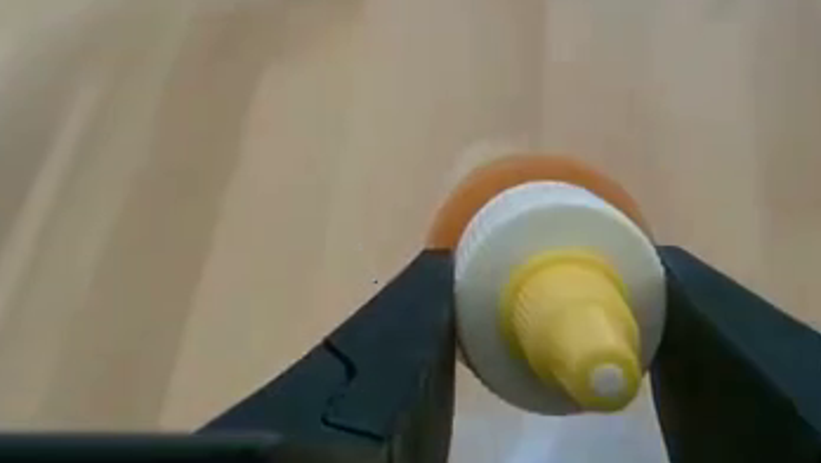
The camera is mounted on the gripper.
For a two-finger grasp, how wide is the yellow cap? Measure in millimeters. Roughly is fine. Digits only.
13
Report the longest visible dimension of the yellow cap. Measure in millimeters. Roughly is fine. Digits only.
20
How far does the camera sit from the yellow cap? Measure in millimeters. Roughly is fine. Digits only.
84
